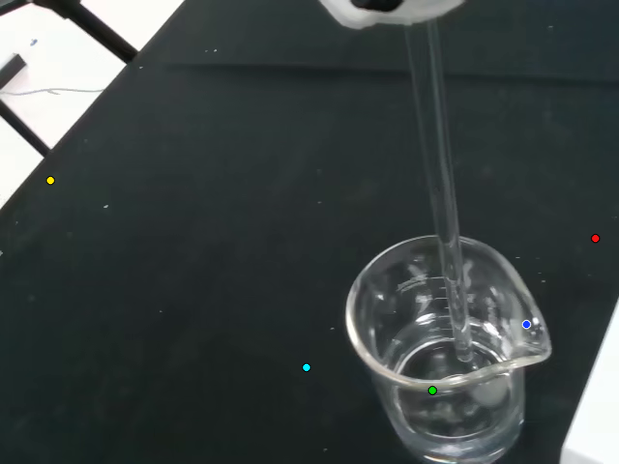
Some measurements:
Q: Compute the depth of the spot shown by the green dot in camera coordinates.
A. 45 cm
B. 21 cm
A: B.
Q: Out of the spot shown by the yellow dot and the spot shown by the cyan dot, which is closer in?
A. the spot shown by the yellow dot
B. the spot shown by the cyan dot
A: B.
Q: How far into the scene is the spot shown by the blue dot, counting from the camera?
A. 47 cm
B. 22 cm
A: B.
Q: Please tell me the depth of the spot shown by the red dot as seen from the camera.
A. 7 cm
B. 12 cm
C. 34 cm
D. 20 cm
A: C.
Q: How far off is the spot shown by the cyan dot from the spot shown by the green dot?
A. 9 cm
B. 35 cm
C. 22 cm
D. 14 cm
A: D.
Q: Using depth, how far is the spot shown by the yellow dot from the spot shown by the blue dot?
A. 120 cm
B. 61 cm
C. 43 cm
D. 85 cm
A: C.
